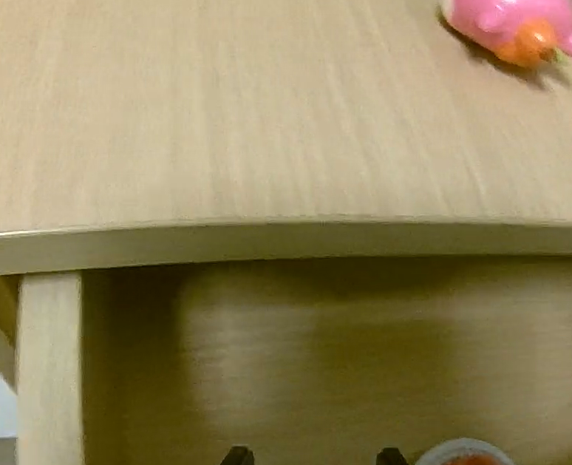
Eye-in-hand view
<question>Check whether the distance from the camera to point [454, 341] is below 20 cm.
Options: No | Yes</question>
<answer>No</answer>
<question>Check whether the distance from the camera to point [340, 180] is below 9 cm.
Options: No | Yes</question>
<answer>No</answer>
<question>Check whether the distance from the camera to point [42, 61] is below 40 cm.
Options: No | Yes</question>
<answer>Yes</answer>
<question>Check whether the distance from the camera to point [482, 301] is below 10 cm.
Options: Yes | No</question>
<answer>No</answer>
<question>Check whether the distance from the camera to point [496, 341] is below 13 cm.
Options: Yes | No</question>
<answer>No</answer>
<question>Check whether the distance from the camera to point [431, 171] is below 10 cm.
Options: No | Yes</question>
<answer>No</answer>
